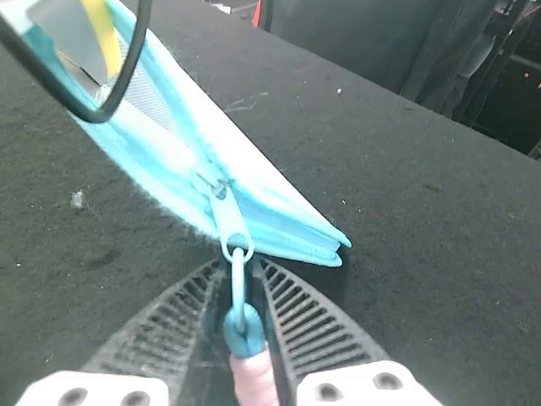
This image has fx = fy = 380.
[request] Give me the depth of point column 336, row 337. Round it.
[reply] 10 cm
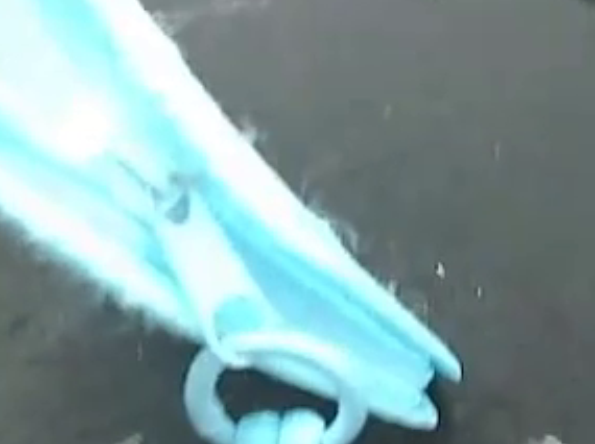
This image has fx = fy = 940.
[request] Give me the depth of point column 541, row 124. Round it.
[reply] 39 cm
